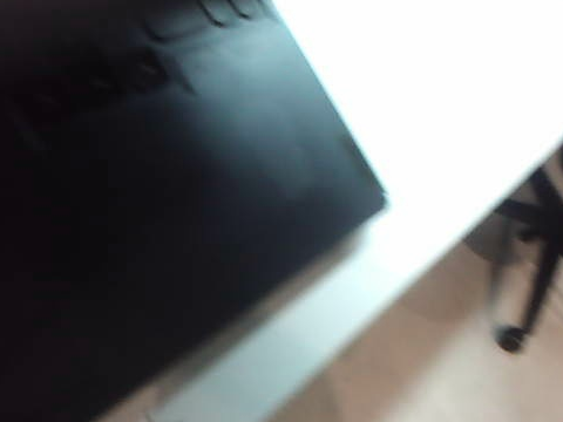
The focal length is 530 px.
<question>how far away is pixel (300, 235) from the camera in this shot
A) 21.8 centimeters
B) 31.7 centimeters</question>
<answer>A) 21.8 centimeters</answer>
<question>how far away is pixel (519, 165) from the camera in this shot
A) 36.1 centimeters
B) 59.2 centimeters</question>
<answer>A) 36.1 centimeters</answer>
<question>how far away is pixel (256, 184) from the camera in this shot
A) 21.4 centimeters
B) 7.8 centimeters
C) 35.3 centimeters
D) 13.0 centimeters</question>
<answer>A) 21.4 centimeters</answer>
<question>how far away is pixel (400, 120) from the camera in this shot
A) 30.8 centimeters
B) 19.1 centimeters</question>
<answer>A) 30.8 centimeters</answer>
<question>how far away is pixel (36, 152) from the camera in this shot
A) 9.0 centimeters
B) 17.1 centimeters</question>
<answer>B) 17.1 centimeters</answer>
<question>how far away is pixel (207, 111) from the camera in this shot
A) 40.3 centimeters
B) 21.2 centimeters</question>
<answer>B) 21.2 centimeters</answer>
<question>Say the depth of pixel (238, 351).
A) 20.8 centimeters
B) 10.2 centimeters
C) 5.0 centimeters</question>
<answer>A) 20.8 centimeters</answer>
